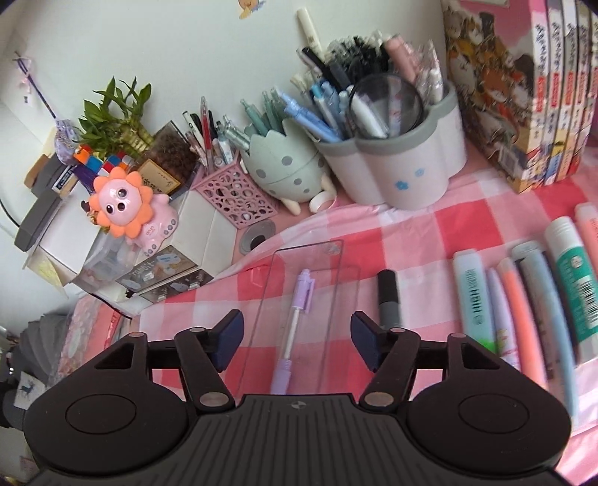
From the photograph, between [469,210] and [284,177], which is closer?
[469,210]

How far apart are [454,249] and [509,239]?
53 millimetres

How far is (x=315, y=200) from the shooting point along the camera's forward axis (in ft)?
1.068

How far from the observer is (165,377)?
0.974 feet

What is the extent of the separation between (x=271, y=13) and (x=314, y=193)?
0.722 ft

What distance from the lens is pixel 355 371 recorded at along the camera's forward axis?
20.6 centimetres

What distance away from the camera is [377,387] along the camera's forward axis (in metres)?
0.060

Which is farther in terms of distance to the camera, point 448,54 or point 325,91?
point 448,54

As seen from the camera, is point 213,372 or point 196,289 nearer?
point 213,372

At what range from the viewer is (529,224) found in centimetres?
18.3

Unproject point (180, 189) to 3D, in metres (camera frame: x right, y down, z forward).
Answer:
(-0.151, -0.082, 0.329)

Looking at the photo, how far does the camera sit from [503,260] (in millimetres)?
177

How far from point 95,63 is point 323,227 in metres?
0.367

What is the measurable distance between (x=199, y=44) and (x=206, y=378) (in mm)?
337

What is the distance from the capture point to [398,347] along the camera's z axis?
3.18 inches

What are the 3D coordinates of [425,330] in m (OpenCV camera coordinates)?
(0.099, 0.060, 0.195)

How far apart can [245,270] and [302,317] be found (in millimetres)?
93

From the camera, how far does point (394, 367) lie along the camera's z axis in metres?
0.069

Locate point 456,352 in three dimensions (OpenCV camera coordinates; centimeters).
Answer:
(4.8, 3.0, 7.2)

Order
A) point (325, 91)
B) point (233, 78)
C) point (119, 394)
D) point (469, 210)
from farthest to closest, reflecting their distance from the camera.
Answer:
point (233, 78)
point (469, 210)
point (325, 91)
point (119, 394)

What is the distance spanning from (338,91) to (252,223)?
22.5cm

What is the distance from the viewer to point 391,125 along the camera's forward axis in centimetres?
21.3

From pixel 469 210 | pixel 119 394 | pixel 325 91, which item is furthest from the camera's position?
pixel 469 210
